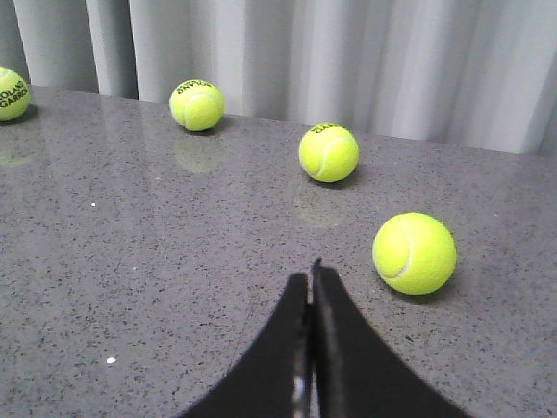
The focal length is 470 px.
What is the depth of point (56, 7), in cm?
69.6
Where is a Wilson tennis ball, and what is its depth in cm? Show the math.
Pixel: (195, 102)
Opposite edges: (171, 111), (223, 98)
Size in the image = √((223 - 171)² + (111 - 98)²) = 54 px
Actual size ≈ 6.9 cm
Depth = focal length · actual size / size in the image = 470 · 6.9 / 54 = 60.1 cm
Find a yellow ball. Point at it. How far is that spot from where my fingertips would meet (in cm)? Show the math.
Where the fingertips would meet: at (316, 305), depth ≈ 11.7 cm
Yellow ball: at (414, 249), depth ≈ 36.9 cm
Ahead = object depth - fingertip depth = 36.9 - 11.7 = 25.2 cm
Right of the fingertips ≈ 8.2 cm
Down from the fingertips ≈ 2.6 cm
Distance = √(ahead² + right² + down²) = √(25.2² + 8.2² + 2.6²) = 26.6 cm
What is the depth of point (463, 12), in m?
0.593
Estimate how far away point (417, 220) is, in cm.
38.6
